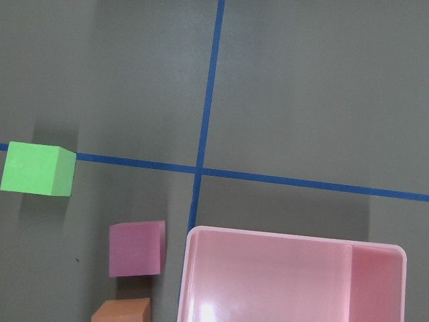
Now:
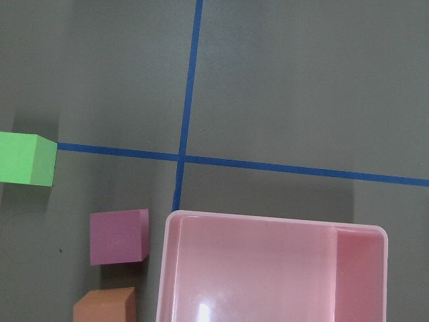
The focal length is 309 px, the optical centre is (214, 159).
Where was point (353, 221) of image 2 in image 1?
[369, 236]
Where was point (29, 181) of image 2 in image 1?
[50, 192]
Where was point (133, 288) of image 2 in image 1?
[148, 299]
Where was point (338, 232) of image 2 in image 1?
[354, 248]
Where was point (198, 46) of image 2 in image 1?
[216, 60]
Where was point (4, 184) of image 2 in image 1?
[23, 194]
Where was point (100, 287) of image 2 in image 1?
[115, 297]
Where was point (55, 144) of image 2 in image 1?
[75, 154]
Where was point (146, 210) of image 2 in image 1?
[163, 222]
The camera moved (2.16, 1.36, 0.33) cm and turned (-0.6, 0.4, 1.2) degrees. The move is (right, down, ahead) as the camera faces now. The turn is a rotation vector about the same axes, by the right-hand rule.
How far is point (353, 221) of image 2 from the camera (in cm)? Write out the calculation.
In image 1: (369, 236)
Lens distortion: small
Without the rotation = (369, 236) rotated by (0.6, -0.4, -1.2) degrees = (367, 229)
Parallax in x = 367 - 353 = 14 px
Pixels from centre = 367 - 214 = 153 px
Depth = (focal length · move right - pixels from centre · move ahead) / parallax = (309 · 2.16 - 153 · 0.33) / 14 = (667.44 - 50.49) / 14 = 616.95 / 14 = 44.1 cm
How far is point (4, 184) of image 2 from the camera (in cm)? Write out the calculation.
In image 1: (23, 194)
Lens distortion: small
Without the rotation = (23, 194) rotated by (0.6, -0.4, -1.2) degrees = (21, 195)
Parallax in x = 21 - 4 = 17 px
Pixels from centre = 21 - 214 = -193 px
Depth = (focal length · move right - pixels from centre · move ahead) / parallax = (309 · 2.16 - (-193) · 0.33) / 17 = (667.44 - (-63.69)) / 17 = 731.13 / 17 = 43.0 cm
